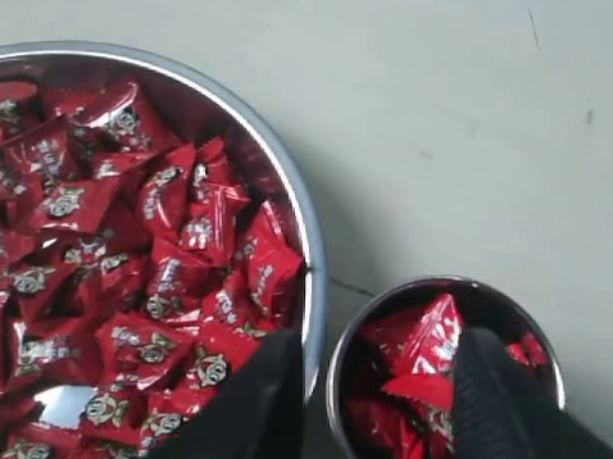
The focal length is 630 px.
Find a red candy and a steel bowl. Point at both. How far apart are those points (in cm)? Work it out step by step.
Red candy: pixel (142, 350), depth: about 23.6 cm
Steel bowl: pixel (199, 107), depth: about 27.3 cm
Difference across the image: about 9.7 cm
Depth difference = 27.3 - 23.6 = 3.7 cm
Straight-line distance = sqrt(difference across the image^2 + depth difference^2) = sqrt(9.7^2 + 3.7^2) = 10.4 cm
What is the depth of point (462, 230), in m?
0.283
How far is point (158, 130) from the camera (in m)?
0.282
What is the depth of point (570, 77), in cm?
31.8
